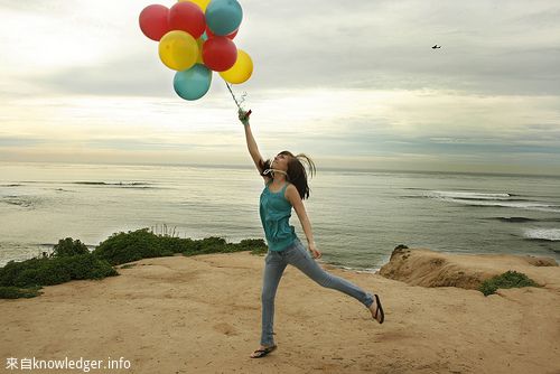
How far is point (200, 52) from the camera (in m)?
5.961
